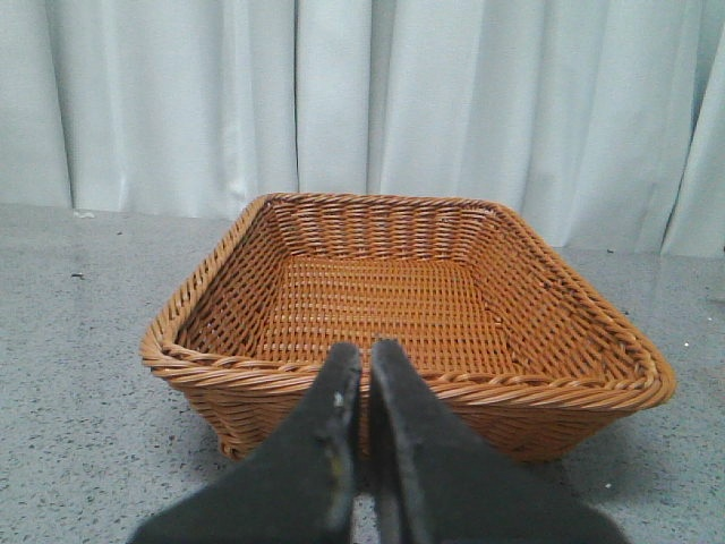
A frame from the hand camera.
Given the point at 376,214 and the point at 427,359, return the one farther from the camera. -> the point at 376,214
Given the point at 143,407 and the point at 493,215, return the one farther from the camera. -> the point at 493,215
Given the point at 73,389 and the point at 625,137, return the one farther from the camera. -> the point at 625,137
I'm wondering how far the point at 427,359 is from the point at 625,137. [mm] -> approximately 388 millimetres
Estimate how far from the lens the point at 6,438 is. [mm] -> approximately 284 millimetres
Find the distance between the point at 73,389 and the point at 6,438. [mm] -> approximately 46 millimetres
